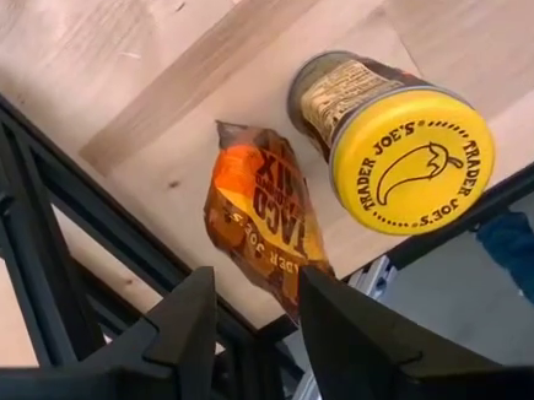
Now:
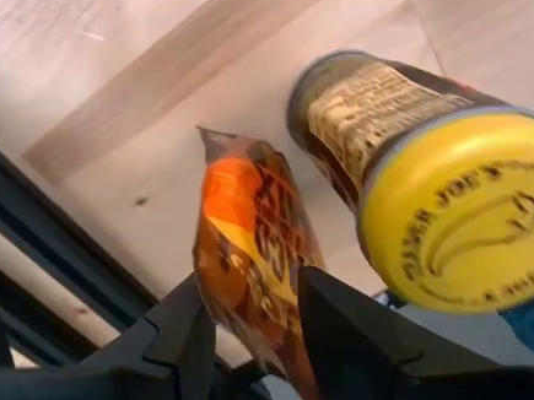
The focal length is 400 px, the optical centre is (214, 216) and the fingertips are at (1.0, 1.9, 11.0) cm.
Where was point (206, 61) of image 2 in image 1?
[219, 69]
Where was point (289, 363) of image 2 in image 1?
[277, 289]
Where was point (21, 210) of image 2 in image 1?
[82, 195]
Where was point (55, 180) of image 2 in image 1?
[105, 171]
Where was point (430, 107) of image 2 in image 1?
[378, 89]
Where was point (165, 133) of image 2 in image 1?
[190, 127]
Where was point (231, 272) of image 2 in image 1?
[232, 224]
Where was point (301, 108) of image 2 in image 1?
[296, 100]
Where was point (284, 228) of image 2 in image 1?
[280, 197]
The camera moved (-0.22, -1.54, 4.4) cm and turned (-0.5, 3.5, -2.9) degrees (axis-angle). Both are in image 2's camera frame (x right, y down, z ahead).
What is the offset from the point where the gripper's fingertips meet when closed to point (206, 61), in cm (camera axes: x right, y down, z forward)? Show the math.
In image 1: (219, 69)
Lens distortion: small
Corrected for the turn = (219, 69) rotated by (0.5, -3.5, 2.9) degrees = (202, 65)
Disparity in x = 202 - 206 = -4 px, too small to triangulate
Estimated depth ≈ 16.8 cm
Right of the camera = (x - centre x) · depth / focal length = (206 - 214) · 16.8 / 400 = -0.3 cm
Down from the camera = (y - centre y) · depth / focal length = (61 - 216) · 16.8 / 400 = -6.5 cm
From the fingertips = (right, down, depth) - fingertips = (-0.3, -6.5, 16.8) - (1.0, 1.9, 11.0) = (-1.3, -8.4, 5.8) cm
Would closing now pinch that exact spot? no
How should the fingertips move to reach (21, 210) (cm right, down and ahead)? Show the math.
In image 1: (82, 195)
Lens distortion: small
Corrected for the turn = (82, 195) rotated by (0.5, -3.5, 2.9) degrees = (56, 184)
Disparity in x = 56 - 21 = 35 px
Pixels from centre = 56 - 214 = -158 px
Depth = (focal length · move right - pixels from centre · move ahead) / disparity = (400 · (-0.22) - (-158) · 4.4) / 35 = (-88 - (-695.2)) / 35 = 607.2 / 35 = 17.3 cm
Right of the camera = (x - centre x) · depth / focal length = (21 - 214) · 17.3 / 400 = -8.3 cm
Down from the camera = (y - centre y) · depth / focal length = (210 - 216) · 17.3 / 400 = -0.3 cm
From the fingertips = (right, down, depth) - fingertips = (-8.3, -0.3, 17.3) - (1.0, 1.9, 11.0) = (-9.3, -2.2, 6.3) cm
Would closing now pinch that exact spot? no
